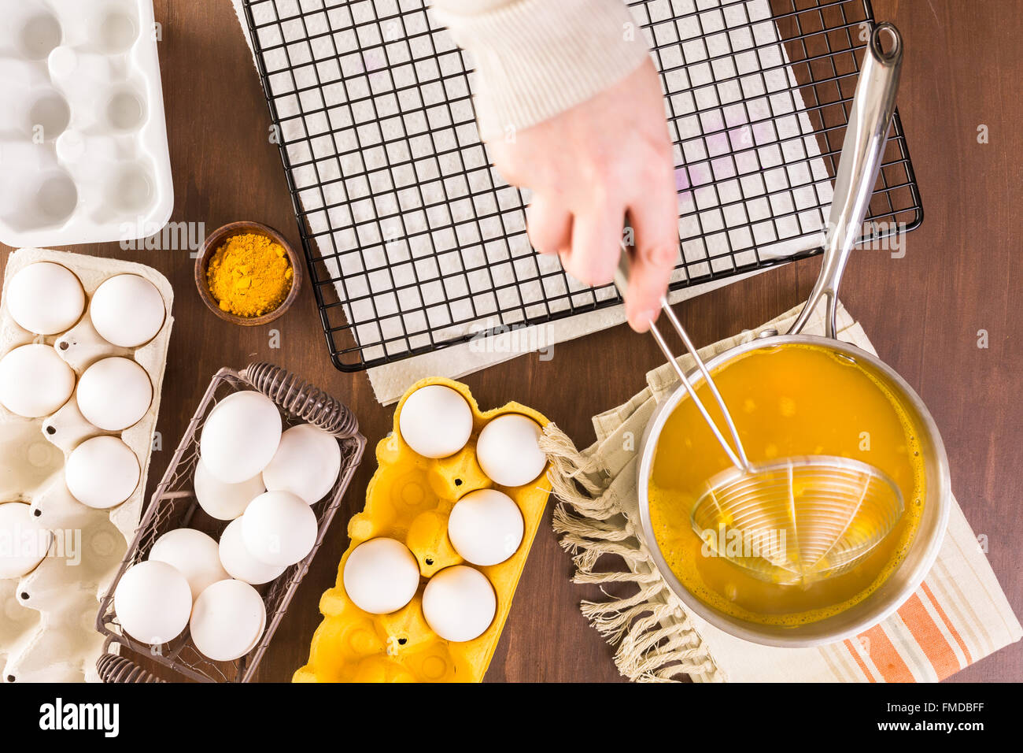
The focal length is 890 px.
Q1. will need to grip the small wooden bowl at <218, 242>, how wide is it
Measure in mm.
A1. Close to 65 millimeters.

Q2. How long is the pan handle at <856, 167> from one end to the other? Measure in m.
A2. Looks like 0.18 meters.

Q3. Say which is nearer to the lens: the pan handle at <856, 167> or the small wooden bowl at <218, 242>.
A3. Going with the pan handle.

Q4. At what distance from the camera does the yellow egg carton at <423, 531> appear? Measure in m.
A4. Close to 0.56 meters.

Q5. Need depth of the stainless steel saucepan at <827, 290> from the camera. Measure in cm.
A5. 51 centimeters from the camera.

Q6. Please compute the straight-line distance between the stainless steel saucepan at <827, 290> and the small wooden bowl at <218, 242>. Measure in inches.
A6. Roughly 15 inches.

